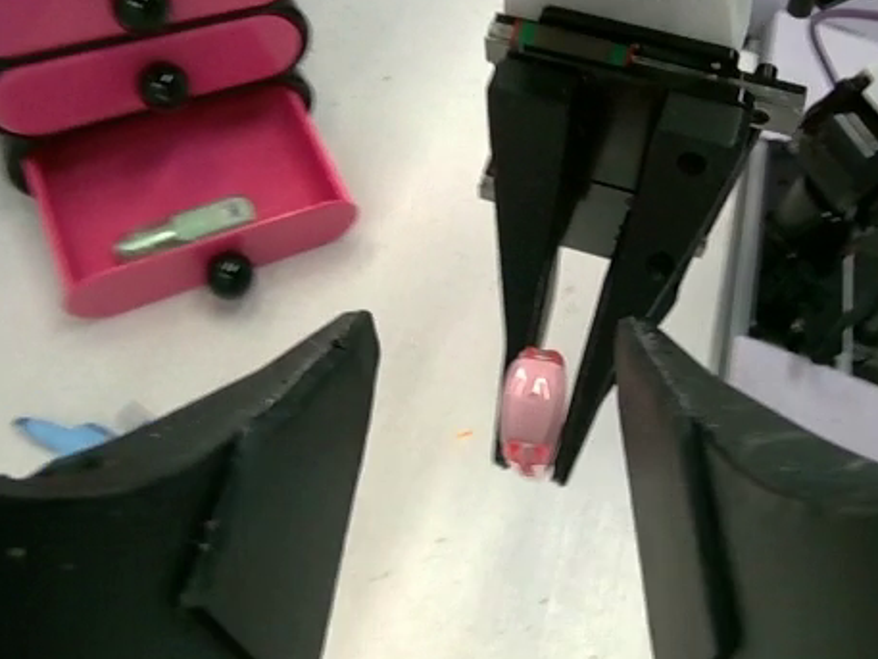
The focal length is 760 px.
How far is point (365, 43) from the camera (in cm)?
63.5
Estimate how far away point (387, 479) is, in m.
0.434
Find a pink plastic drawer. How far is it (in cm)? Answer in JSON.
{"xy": [70, 91], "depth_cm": 42.6}
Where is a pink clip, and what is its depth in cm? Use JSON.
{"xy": [536, 389], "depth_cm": 17.0}
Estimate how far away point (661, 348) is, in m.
0.121
